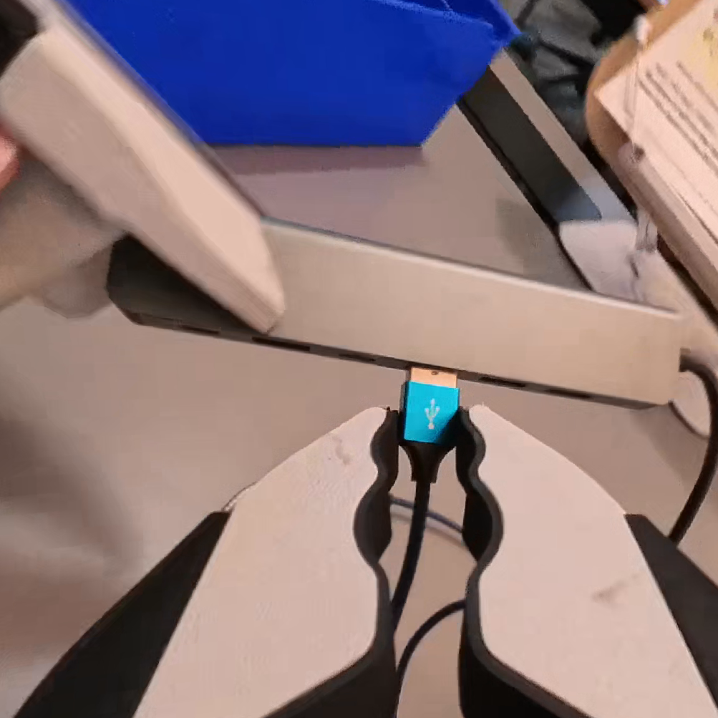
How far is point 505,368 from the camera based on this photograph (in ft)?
0.45

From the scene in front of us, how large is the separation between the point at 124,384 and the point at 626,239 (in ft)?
1.66

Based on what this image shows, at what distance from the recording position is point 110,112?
10.6cm

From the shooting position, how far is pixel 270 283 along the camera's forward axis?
12.5cm

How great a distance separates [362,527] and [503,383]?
66mm

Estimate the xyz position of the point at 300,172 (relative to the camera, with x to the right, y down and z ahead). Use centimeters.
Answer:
(-3.2, -10.9, 39.3)

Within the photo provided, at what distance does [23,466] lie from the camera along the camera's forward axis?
0.22 meters

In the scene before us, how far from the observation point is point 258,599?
77mm

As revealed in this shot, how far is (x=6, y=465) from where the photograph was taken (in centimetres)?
21.4

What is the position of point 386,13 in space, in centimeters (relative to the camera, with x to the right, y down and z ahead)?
(2.0, -17.6, 34.1)

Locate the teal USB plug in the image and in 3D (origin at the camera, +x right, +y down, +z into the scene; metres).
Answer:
[430,414], at (0.018, 0.015, 0.133)

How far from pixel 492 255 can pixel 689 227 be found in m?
0.14

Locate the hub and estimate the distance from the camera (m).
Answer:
(474,321), 0.139 m

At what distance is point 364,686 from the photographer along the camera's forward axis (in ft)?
0.21

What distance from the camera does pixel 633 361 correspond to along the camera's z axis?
14.3 centimetres
